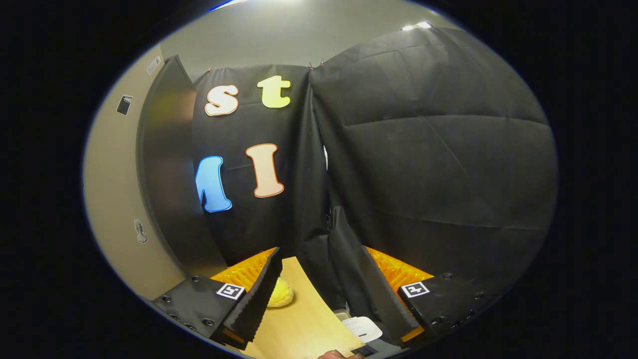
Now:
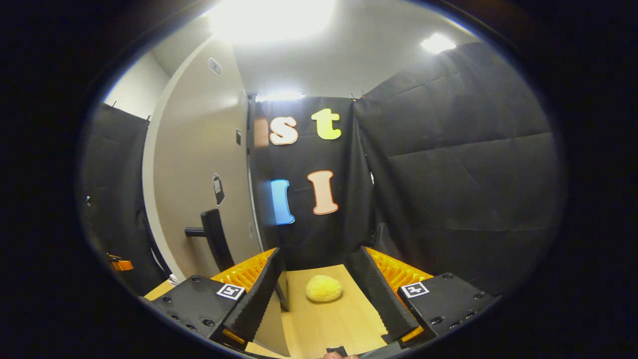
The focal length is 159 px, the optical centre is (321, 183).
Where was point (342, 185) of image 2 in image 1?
[290, 161]
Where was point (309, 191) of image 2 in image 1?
[248, 169]
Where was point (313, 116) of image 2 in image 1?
[259, 84]
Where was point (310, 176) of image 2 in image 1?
[249, 151]
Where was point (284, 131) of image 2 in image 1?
[222, 101]
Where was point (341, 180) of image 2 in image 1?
[288, 155]
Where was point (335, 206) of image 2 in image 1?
[280, 187]
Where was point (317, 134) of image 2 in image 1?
[261, 102]
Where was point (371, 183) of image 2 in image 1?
[324, 158]
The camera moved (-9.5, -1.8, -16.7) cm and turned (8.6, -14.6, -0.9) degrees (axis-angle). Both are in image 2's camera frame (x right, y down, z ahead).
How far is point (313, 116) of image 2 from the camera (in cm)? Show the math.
Match in image 1: (259, 84)
Lens distortion: too large to triangulate
Estimated depth ≈ 107.0 cm
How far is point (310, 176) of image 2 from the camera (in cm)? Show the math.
Match in image 1: (249, 151)
Lens distortion: too large to triangulate
Estimated depth ≈ 100.5 cm
